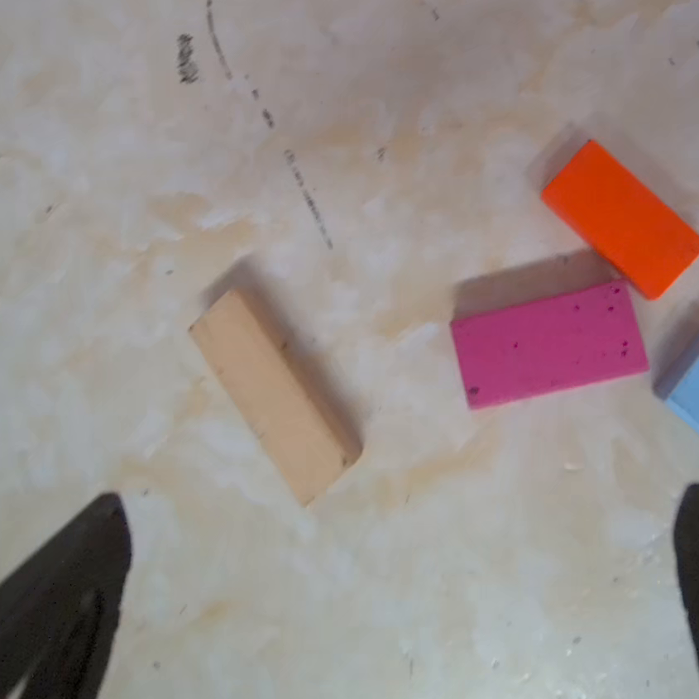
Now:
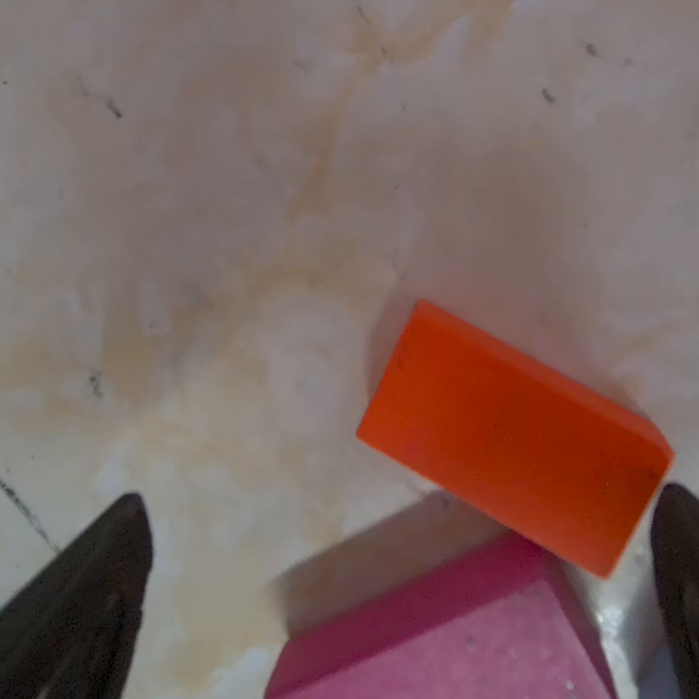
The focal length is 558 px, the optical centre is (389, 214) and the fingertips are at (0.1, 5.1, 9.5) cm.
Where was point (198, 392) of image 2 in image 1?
[439, 170]
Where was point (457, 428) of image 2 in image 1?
[598, 203]
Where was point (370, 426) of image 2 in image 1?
[547, 192]
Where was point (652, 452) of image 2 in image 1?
[697, 239]
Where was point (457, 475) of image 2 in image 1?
[589, 226]
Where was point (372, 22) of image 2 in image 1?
[587, 4]
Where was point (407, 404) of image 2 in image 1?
[572, 186]
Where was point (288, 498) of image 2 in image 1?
[475, 239]
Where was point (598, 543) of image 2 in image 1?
[659, 275]
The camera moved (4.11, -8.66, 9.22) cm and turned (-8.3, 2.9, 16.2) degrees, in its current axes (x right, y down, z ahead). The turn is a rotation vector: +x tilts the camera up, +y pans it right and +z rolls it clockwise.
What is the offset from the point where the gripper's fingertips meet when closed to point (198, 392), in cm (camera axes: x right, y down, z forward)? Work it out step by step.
Match in image 1: (439, 170)
Lens distortion: small
Corrected for the turn = (439, 170) rotated by (8.3, -2.9, -16.2) degrees = (386, 80)
Parallax in y = 80 - 392 = -312 px
Pixels from centre = 80 - 214 = -134 px
Depth = (focal length * move down - pixels from centre * move ahead) / parallax = (558 * (-8.66) - (-134) * 9.22) / (-312) = (-4832.28 - (-1235.48)) / (-312) = -3596.8 / (-312) = 11.5 cm
Right of the camera ≈ -4.0 cm
Down from the camera ≈ 3.4 cm
From the fingertips = (right, down, depth) - fingertips = (-4.0, 3.4, 11.5) - (0.1, 5.1, 9.5) = (-4.1, -1.7, 2.0) cm
Between the fingers? no
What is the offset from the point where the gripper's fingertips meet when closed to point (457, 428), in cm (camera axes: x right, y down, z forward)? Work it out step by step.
Match in image 1: (598, 203)
Lens distortion: small
Corrected for the turn = (598, 203) rotated by (8.3, -2.9, -16.2) degrees = (548, 69)
Parallax in y = 69 - 428 = -359 px
Pixels from centre = 69 - 214 = -145 px
Depth = (focal length * move down - pixels from centre * move ahead) / parallax = (558 * (-8.66) - (-145) * 9.22) / (-359) = (-4832.28 - (-1336.9)) / (-359) = -3495.38 / (-359) = 9.7 cm
Right of the camera ≈ 1.2 cm
Down from the camera ≈ 3.5 cm
From the fingertips = (right, down, depth) - fingertips = (1.2, 3.5, 9.7) - (0.1, 5.1, 9.5) = (1.1, -1.6, 0.2) cm
Between the fingers? maybe
